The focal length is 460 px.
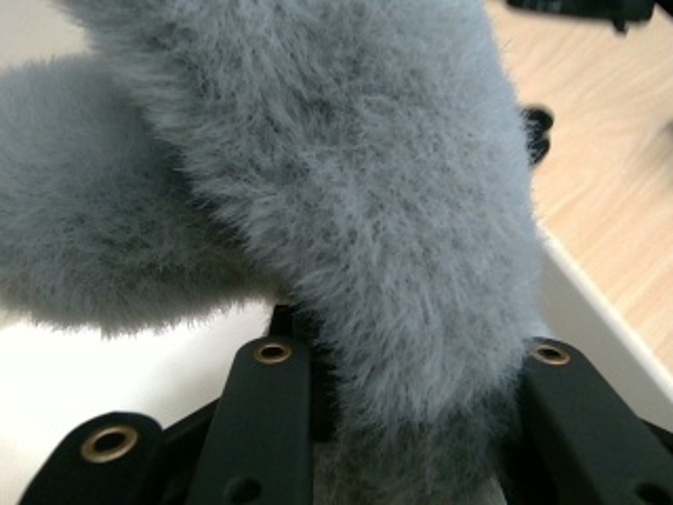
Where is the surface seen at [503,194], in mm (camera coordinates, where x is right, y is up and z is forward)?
(27, 9, 72)

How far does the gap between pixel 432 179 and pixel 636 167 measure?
0.427 meters

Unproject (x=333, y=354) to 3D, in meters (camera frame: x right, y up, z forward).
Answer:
(-0.001, -0.016, 0.073)

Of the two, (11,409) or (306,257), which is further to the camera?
(11,409)

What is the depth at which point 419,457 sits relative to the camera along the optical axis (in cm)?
7.1

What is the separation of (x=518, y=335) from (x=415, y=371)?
1.8cm

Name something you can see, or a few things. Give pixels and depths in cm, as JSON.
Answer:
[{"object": "fluffy grey mitten", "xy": [350, 200], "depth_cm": 6.8}]

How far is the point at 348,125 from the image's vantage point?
0.067 meters

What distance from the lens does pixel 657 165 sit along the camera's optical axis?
415mm

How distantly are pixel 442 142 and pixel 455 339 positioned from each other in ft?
0.099

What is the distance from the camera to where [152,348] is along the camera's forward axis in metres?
0.239

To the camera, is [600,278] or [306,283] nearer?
[306,283]

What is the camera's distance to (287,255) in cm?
7.1

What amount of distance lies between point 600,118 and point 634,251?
14.4 centimetres

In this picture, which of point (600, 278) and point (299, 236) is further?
point (600, 278)

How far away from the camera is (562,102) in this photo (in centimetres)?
42.0

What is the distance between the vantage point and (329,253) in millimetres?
69

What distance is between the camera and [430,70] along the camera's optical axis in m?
0.068
